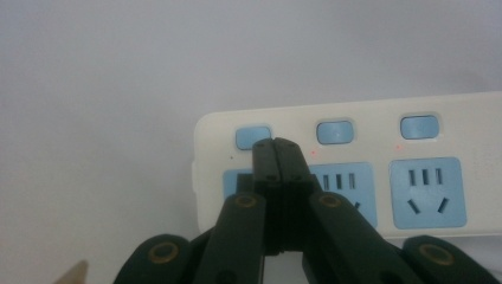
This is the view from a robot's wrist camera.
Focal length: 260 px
Input: After a 90-degree clockwise rotation of the image, is the blue button at 335,133 positioned above or below the blue switch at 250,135?
Output: Below
Input: If you widened the canvas to add room next to the blue button at 335,133 on the side away from the blue switch, which edge would you extend, right or left?
Output: Right
